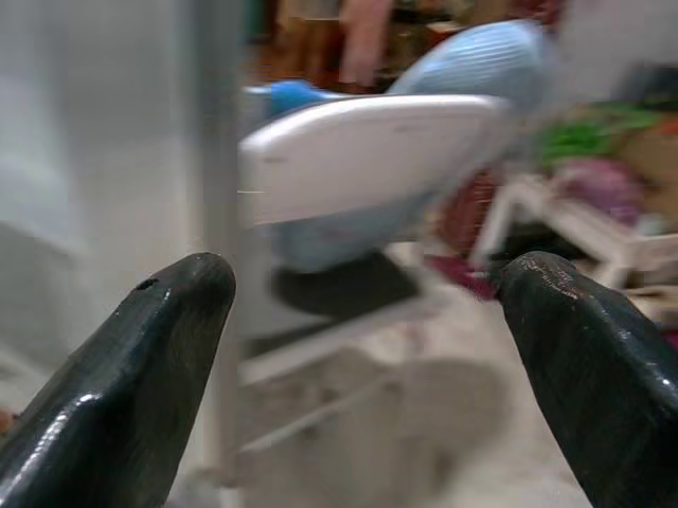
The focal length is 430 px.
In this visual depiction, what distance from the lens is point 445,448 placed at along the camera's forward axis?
0.874 metres

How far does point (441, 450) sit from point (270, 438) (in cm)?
34.7

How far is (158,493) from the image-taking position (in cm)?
6.7

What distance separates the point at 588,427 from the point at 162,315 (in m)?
0.071

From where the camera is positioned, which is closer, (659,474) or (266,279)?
(659,474)

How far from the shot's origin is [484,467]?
847 mm

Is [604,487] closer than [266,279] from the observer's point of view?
Yes

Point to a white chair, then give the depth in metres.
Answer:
(372, 139), 0.448 metres

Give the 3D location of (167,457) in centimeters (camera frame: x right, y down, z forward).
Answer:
(-2.8, 3.4, 6.9)

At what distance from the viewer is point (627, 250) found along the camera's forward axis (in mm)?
985

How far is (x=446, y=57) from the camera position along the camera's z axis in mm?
527

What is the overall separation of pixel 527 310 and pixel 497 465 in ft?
2.996

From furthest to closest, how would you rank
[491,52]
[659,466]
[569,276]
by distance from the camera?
[491,52]
[569,276]
[659,466]

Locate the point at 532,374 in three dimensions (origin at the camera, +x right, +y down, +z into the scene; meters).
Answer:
(0.040, 0.026, 0.089)

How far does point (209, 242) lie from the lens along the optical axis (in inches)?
13.35

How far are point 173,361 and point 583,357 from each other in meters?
0.067

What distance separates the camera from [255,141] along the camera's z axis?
390mm

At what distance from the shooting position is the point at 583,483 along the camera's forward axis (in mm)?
73
